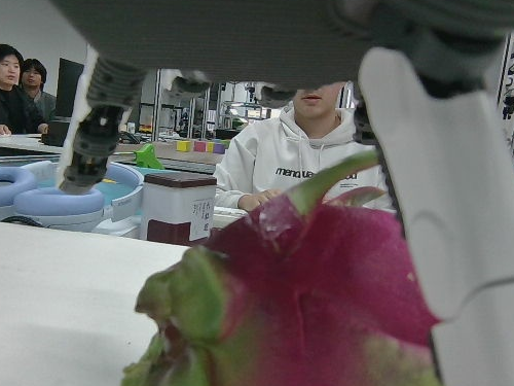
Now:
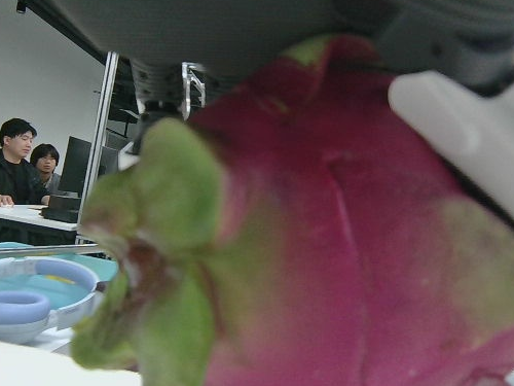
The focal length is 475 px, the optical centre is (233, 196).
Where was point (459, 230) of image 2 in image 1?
moved
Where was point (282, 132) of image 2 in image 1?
moved
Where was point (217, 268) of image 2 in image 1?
moved
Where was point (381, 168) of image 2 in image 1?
moved
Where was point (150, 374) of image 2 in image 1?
moved
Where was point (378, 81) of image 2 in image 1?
moved
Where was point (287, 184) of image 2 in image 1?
moved
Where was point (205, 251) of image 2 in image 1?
moved
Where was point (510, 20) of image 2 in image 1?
on the gripper
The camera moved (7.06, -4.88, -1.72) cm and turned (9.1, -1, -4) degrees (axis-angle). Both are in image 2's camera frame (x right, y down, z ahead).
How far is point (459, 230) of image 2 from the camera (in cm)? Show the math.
Match in image 1: it moved, so can't triangulate
Depth ≈ 7.3 cm
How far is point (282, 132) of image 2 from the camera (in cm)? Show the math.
Match in image 1: it moved, so can't triangulate
Depth ≈ 8.1 cm
